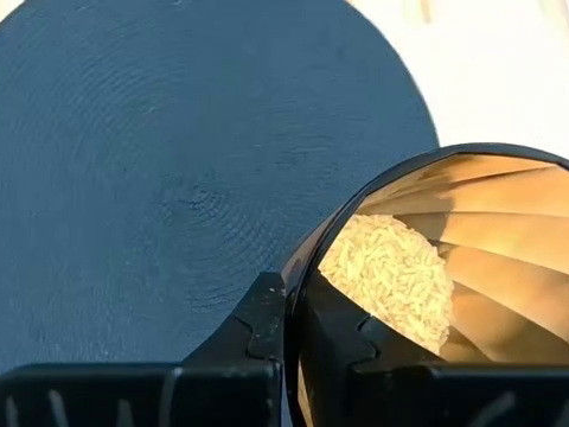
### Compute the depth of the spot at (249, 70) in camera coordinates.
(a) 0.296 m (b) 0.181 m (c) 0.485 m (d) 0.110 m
a

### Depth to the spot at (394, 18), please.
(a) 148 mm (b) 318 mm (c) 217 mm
b

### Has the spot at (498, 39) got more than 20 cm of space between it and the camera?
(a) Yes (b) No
a

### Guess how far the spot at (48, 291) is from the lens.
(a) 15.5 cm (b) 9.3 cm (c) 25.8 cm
c

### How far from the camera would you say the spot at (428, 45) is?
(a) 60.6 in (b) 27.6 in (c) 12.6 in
c

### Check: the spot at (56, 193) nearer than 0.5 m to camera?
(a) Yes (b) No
a

